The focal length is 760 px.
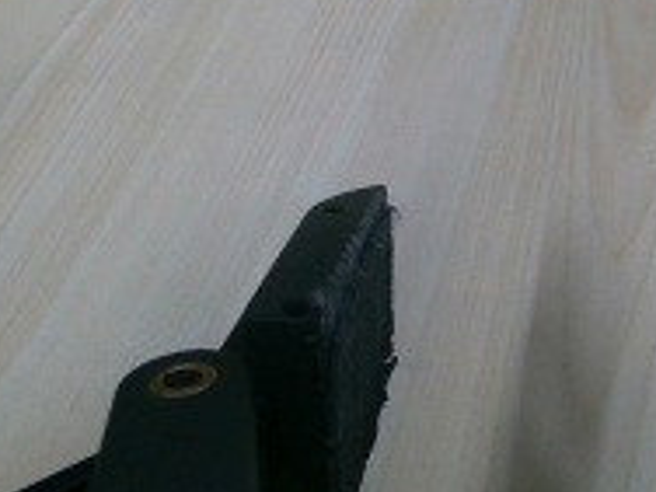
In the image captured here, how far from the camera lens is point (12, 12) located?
23.7cm

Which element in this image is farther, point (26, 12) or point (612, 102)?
point (26, 12)

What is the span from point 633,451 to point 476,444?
0.102 ft

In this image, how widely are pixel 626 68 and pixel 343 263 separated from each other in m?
0.142

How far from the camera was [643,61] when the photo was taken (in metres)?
0.193

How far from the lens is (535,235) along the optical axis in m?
0.171

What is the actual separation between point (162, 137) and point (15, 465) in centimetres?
8.2

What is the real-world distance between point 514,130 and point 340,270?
0.385 ft

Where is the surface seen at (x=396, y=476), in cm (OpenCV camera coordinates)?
(1.4, 4.4, 14.9)

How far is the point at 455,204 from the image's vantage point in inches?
7.04

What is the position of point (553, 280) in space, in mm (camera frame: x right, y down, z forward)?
(50, 8, 164)

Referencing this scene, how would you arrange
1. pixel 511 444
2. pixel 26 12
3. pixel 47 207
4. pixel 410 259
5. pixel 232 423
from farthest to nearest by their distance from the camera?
pixel 26 12
pixel 47 207
pixel 410 259
pixel 511 444
pixel 232 423

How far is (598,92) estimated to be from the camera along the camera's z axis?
0.190 meters

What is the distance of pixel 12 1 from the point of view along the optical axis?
9.43 inches

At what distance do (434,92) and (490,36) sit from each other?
1.03 inches

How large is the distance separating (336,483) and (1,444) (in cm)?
10.9

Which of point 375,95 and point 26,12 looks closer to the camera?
point 375,95

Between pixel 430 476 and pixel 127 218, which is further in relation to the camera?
pixel 127 218

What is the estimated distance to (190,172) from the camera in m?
0.196

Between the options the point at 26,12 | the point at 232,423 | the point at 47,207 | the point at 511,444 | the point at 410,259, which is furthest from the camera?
the point at 26,12

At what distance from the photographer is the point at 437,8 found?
214 millimetres

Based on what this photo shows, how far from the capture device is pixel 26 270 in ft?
0.618

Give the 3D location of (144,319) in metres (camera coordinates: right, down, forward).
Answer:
(-0.038, 0.016, 0.177)
